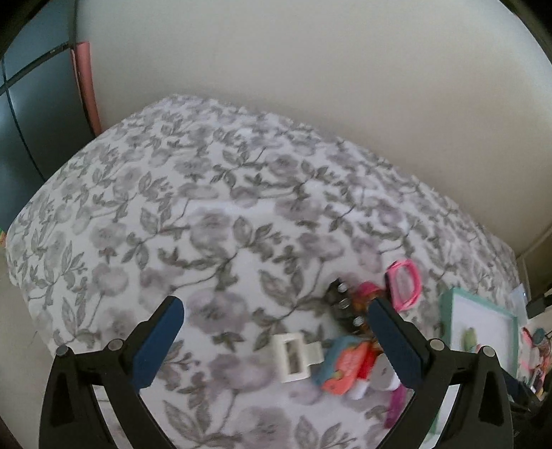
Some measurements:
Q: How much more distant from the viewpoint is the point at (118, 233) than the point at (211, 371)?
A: 0.08 meters
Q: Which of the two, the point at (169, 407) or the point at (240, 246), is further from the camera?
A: The point at (240, 246)
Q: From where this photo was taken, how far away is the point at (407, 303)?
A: 0.21 meters
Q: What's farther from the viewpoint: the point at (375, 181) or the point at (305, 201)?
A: The point at (375, 181)
